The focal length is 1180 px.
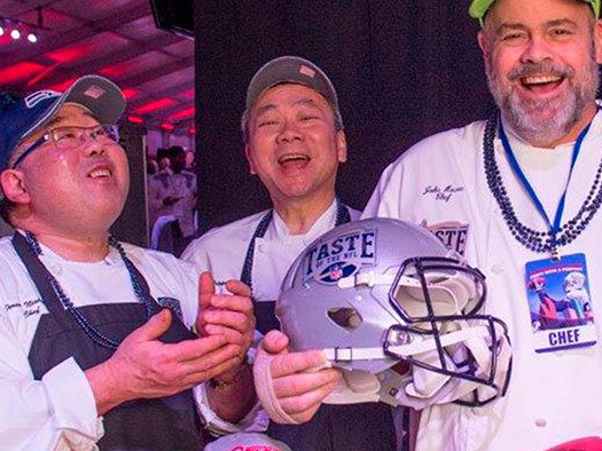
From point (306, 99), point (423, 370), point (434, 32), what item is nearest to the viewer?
point (423, 370)

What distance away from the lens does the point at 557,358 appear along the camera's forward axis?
2.27m

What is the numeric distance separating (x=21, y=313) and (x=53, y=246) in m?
0.19

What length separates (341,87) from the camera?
4.78m

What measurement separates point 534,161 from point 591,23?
1.03 ft

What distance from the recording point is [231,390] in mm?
2548

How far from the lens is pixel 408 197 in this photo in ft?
8.41

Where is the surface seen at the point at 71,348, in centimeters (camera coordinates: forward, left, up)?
(244, 46, -25)

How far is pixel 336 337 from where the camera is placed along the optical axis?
6.89 ft

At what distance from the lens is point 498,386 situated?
2203 millimetres

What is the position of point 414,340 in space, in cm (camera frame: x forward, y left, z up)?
(207, -20, -20)

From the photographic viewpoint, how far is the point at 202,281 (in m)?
2.39

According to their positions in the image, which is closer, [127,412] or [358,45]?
[127,412]

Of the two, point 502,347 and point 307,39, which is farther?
point 307,39

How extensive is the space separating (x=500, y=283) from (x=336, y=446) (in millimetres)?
675

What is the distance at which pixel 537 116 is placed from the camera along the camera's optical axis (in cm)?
239

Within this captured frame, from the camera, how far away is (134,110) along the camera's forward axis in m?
26.3

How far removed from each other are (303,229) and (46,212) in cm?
81

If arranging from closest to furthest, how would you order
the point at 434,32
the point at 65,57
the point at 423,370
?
the point at 423,370, the point at 434,32, the point at 65,57

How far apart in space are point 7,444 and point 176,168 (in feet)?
42.3

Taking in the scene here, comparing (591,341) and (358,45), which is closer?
(591,341)

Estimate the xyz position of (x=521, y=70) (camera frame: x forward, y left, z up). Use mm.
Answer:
(2407, -451, 318)

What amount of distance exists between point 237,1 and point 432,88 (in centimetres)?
86
